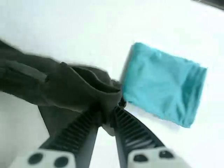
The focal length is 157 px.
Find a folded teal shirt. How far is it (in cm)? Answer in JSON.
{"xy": [162, 84], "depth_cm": 32.9}
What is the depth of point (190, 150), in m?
0.33
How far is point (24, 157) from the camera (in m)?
0.07
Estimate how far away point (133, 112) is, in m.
0.33
